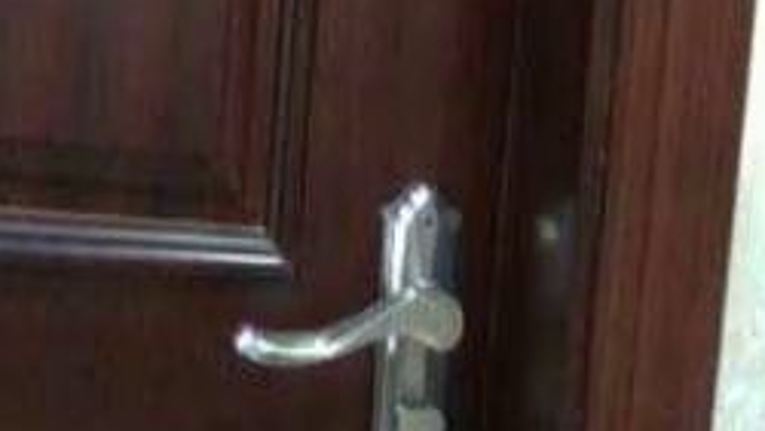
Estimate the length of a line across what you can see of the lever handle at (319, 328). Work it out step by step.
Real size ≈ 11.8 cm
Endpoints: (233, 339), (461, 312)
Size in the image = sqrt((461 - 233)^2 + (339 - 312)^2) = 230 px
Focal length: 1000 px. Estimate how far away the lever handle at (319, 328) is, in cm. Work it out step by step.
Distance = focal length * real size / size in the image = 1000 * 11.8 / 230 = 51.3 cm
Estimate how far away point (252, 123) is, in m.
0.525
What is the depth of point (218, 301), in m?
0.523
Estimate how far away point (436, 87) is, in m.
0.552
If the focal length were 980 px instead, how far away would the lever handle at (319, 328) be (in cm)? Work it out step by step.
Distance = focal length * real size / size in the image = 980 * 11.8 / 230 = 50.3 cm
